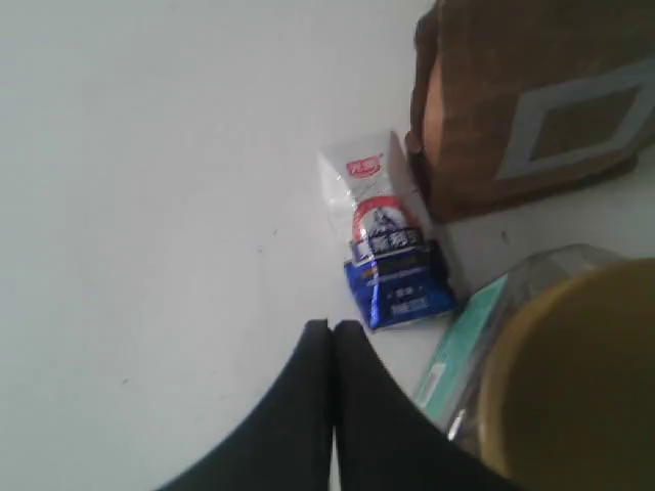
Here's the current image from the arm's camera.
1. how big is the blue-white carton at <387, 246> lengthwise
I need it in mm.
I'd put the blue-white carton at <387, 246> at 101 millimetres.
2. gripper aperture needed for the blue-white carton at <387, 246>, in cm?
4.9 centimetres, roughly.
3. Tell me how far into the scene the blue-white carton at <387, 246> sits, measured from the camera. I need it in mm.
The blue-white carton at <387, 246> sits about 250 millimetres away.
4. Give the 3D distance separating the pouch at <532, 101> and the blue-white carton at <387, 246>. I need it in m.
approx 0.092 metres
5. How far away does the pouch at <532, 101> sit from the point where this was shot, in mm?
202 millimetres or so.
